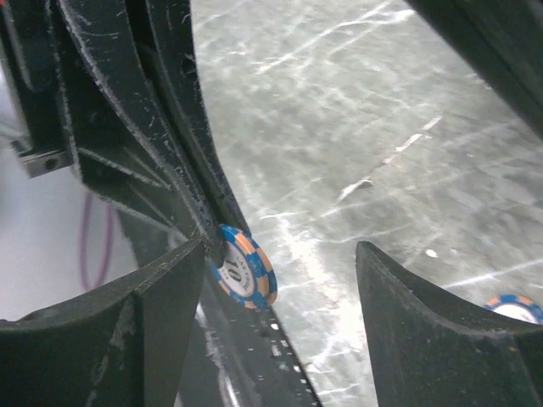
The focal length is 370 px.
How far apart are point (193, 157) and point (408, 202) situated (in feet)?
0.642

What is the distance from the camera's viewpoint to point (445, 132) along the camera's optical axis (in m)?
0.291

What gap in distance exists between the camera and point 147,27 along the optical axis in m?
0.142

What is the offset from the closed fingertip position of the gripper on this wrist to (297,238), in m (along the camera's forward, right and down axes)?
(0.182, 0.021, 0.014)

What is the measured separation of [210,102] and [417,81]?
0.804ft

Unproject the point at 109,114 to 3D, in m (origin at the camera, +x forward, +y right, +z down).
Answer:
(0.164, -0.070, -0.039)

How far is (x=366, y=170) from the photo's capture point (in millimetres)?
316

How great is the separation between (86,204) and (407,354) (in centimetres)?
52.4

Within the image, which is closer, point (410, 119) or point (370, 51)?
point (410, 119)

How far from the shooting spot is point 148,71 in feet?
0.484

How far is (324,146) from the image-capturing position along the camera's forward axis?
1.140 ft

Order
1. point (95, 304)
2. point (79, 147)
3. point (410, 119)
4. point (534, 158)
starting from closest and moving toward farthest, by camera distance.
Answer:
1. point (95, 304)
2. point (79, 147)
3. point (534, 158)
4. point (410, 119)

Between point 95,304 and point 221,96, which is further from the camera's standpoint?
point 221,96

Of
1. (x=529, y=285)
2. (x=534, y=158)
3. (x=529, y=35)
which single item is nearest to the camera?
(x=529, y=35)

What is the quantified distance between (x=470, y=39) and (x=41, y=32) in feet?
0.516

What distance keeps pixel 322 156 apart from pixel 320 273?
0.110m

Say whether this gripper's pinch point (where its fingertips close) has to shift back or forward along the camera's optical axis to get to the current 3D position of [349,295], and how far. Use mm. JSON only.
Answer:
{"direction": "forward", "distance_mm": 141}

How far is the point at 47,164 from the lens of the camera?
0.565 ft

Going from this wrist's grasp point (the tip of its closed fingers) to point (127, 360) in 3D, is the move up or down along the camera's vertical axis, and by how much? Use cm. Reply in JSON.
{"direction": "down", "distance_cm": 1.7}

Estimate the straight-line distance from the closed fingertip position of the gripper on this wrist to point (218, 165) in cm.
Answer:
4.3

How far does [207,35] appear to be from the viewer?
0.505 m

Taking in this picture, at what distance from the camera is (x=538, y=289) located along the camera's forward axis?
8.90 inches

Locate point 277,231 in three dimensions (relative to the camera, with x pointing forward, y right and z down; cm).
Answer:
(34.4, 0.6, 2.6)

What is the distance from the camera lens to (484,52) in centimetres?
14.3

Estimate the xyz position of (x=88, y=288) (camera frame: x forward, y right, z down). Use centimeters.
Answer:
(45.7, -22.1, 10.3)

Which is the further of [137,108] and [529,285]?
[529,285]

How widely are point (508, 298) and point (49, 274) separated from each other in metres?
0.535
